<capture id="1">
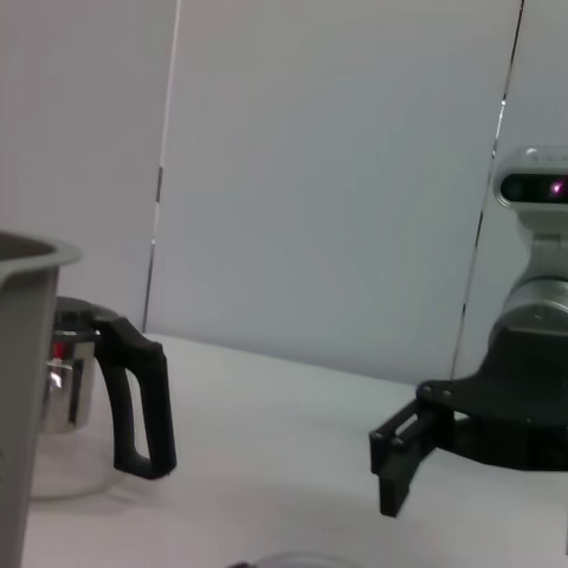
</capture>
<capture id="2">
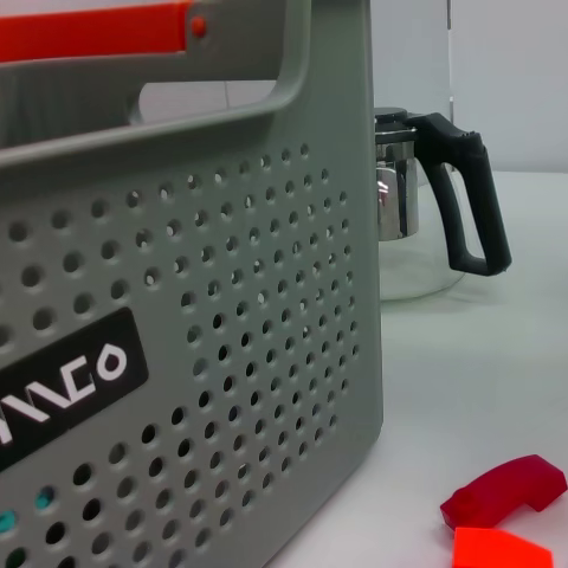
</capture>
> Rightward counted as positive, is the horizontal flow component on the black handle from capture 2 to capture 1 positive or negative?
Negative.
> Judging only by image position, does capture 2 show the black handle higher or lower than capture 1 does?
Higher.
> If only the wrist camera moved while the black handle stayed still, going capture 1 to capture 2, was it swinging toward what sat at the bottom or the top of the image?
The bottom.
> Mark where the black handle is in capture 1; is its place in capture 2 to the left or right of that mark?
Right.
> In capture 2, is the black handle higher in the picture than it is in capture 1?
Yes.
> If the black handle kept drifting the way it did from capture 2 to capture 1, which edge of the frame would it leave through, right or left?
Left.
